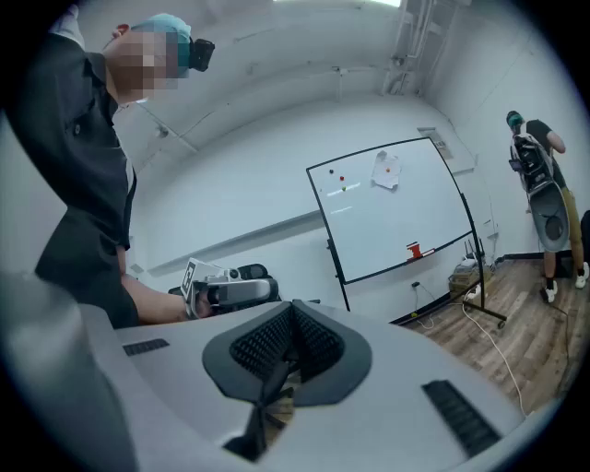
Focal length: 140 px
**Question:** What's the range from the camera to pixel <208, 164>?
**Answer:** It's about 173 cm away.

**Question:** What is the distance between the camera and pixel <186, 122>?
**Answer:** The camera is 126 cm from pixel <186, 122>.

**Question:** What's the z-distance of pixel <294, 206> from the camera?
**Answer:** I'd estimate 144 cm.

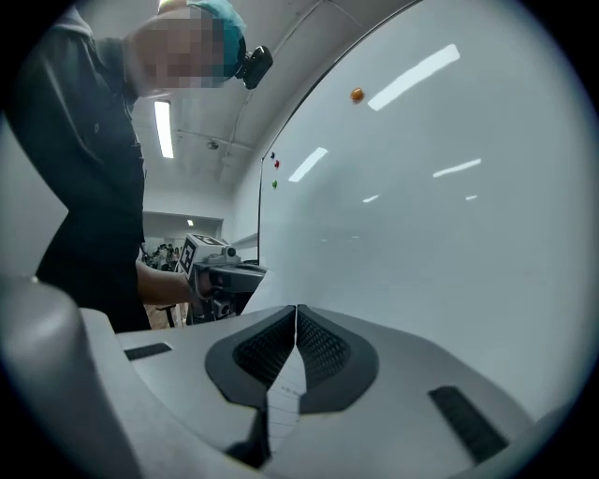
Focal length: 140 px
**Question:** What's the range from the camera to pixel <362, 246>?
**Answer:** It's about 22 cm away.

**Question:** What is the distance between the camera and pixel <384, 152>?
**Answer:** The camera is 18 cm from pixel <384, 152>.

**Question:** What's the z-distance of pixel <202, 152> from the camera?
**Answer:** I'd estimate 207 cm.

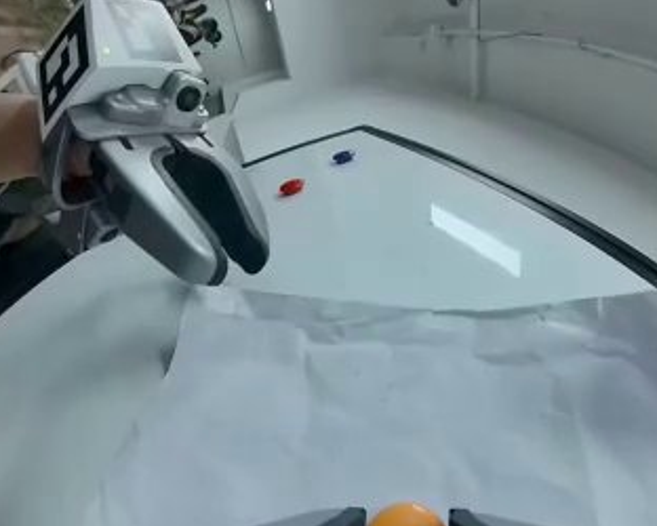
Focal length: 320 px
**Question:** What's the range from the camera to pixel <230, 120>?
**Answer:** It's about 336 cm away.

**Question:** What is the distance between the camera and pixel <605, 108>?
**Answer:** The camera is 121 cm from pixel <605, 108>.

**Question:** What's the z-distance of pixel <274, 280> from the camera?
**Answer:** I'd estimate 24 cm.

